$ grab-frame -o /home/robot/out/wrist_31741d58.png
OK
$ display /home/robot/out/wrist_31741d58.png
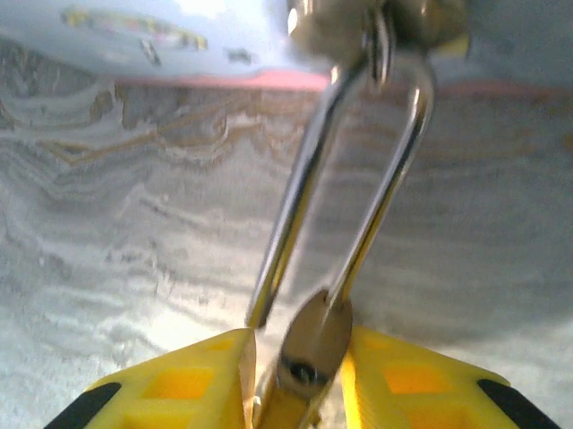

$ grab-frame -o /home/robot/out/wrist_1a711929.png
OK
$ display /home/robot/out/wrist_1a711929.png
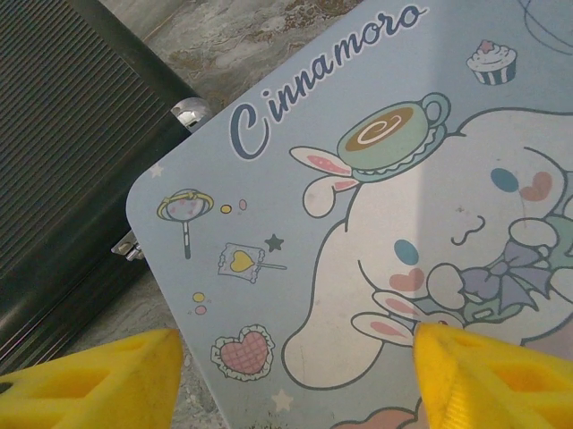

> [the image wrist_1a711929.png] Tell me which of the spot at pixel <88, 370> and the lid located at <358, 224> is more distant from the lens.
The lid located at <358, 224> is farther.
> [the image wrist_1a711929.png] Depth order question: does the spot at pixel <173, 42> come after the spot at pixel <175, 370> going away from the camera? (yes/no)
yes
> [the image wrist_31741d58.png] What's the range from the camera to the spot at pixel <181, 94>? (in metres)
It's about 0.099 m away.
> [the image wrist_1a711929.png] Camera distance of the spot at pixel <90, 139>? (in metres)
Estimated at 0.162 m.
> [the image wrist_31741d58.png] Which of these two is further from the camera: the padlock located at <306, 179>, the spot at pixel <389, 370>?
It would be the padlock located at <306, 179>.
